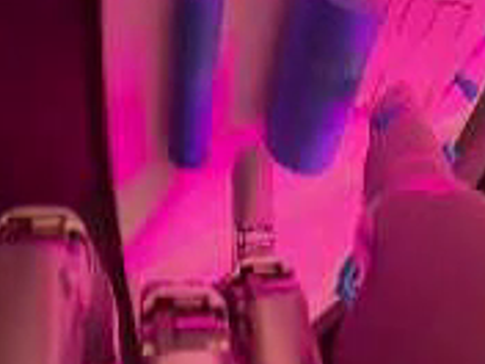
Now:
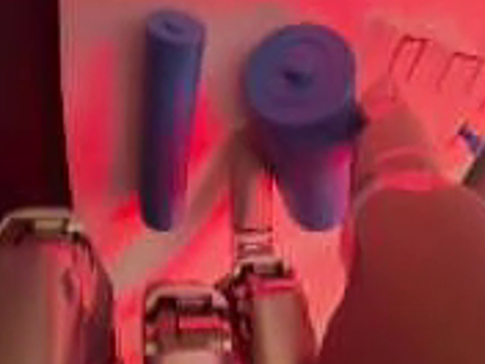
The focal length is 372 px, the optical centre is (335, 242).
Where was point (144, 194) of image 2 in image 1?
[174, 139]
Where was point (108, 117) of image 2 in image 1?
[142, 72]
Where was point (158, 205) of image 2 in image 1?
[187, 146]
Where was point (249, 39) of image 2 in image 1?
out of view
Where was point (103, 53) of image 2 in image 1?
[138, 16]
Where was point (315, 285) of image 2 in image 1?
[325, 233]
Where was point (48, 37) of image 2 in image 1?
[90, 4]
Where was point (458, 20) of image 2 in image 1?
out of view
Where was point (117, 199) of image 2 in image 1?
[148, 149]
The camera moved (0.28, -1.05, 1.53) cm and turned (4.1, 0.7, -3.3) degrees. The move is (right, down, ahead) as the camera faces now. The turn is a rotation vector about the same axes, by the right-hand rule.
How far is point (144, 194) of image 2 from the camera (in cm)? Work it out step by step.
Same point in image 1: (174, 139)
Lens distortion: too large to triangulate
Estimated depth ≈ 9.6 cm
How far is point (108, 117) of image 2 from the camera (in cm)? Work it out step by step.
Same point in image 1: (142, 72)
Lens distortion: too large to triangulate
Estimated depth ≈ 8.5 cm
